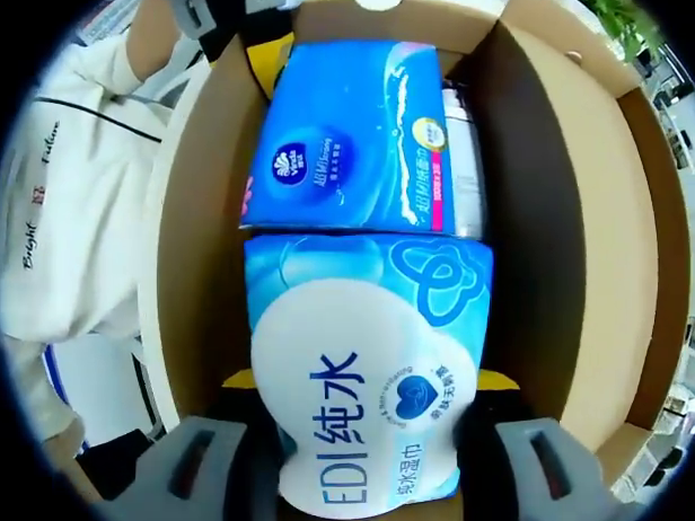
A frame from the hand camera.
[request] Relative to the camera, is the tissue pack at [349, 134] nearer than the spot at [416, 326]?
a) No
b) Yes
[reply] a)
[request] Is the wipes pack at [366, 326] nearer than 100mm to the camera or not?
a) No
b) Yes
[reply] b)
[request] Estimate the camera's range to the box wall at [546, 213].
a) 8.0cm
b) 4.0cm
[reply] a)
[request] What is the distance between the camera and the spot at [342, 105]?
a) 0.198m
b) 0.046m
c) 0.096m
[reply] c)
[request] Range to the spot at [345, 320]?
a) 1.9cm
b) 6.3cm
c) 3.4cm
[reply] b)
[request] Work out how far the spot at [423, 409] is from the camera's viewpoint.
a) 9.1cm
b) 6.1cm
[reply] b)
